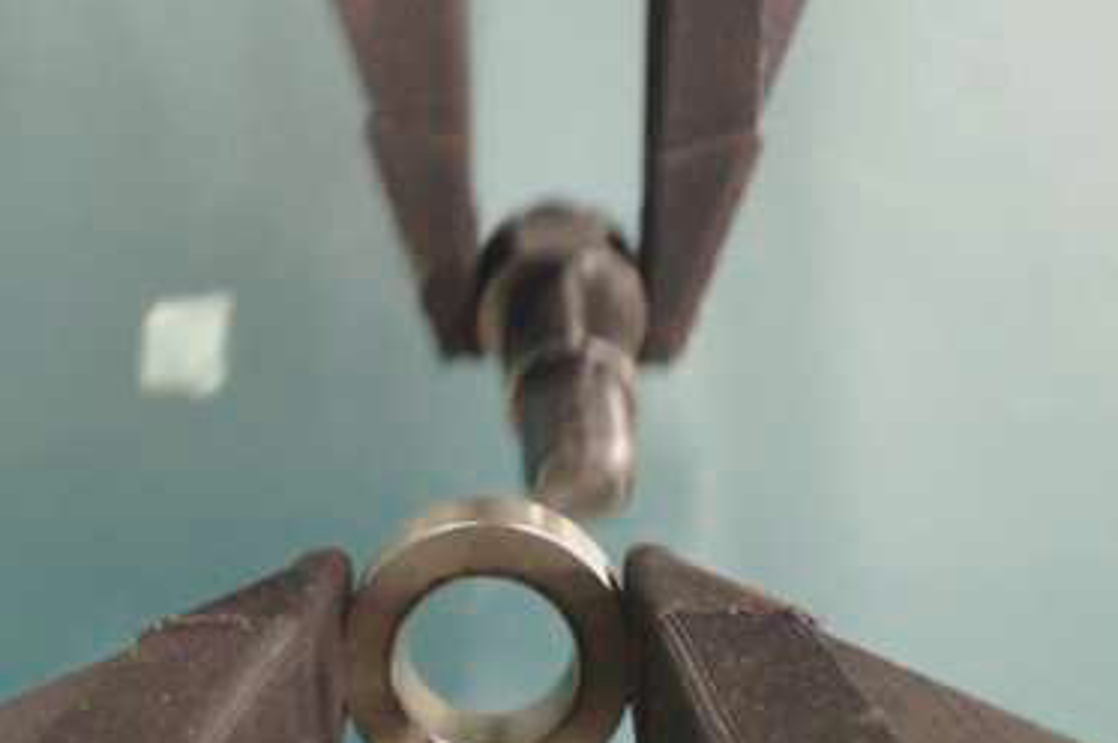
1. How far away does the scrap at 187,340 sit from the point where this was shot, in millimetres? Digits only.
292
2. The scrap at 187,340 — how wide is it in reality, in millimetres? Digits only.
14
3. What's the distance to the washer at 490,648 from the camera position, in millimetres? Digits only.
274
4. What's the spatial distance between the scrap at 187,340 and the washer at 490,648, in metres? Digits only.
0.068
